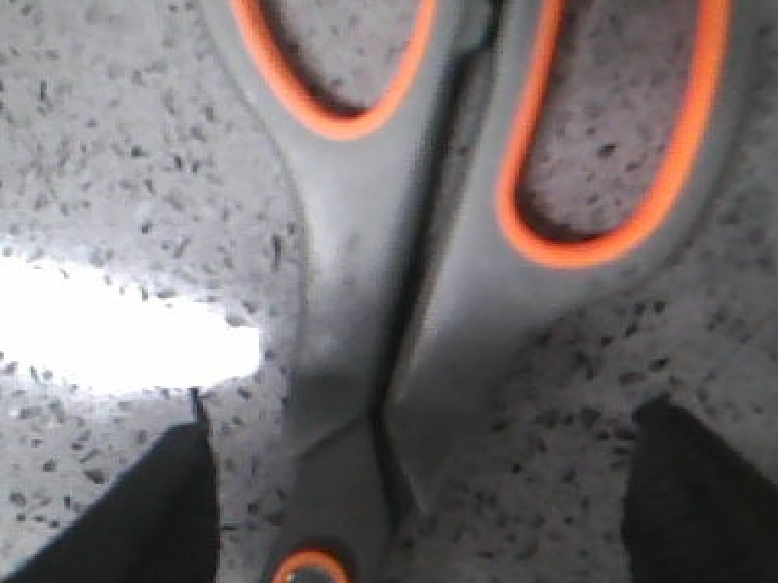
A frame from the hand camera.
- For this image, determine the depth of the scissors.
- 5.3 inches
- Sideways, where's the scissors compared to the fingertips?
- left by 0.1 inches
